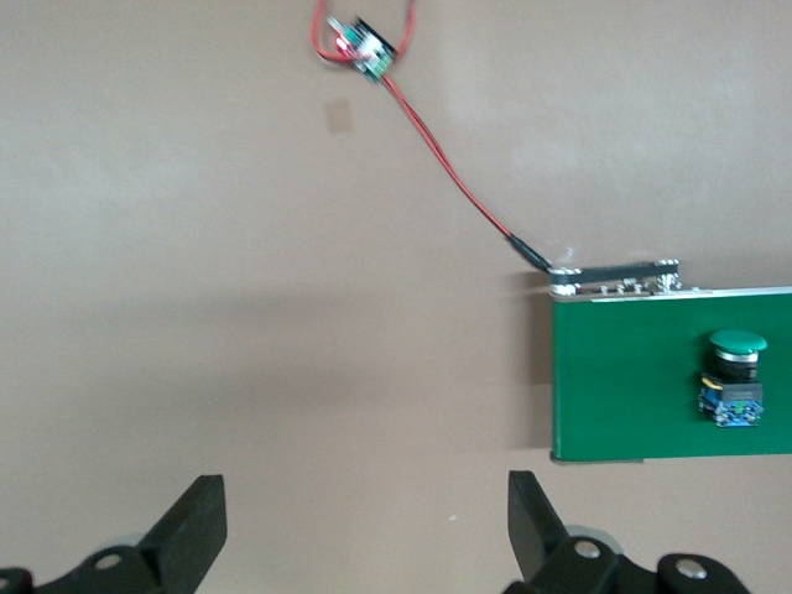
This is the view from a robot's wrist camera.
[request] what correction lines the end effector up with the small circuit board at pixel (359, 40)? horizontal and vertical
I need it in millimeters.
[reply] It needs 27 mm to the left and 278 mm up.
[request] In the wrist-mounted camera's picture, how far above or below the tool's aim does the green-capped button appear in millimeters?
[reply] Move 9 mm up.
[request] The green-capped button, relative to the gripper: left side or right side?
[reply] The answer is right.
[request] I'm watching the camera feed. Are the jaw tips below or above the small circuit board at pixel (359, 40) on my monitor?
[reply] In the image, the jaw tips are below the small circuit board at pixel (359, 40).
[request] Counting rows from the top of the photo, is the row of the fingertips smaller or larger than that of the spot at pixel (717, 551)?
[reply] The row number is smaller for the fingertips.
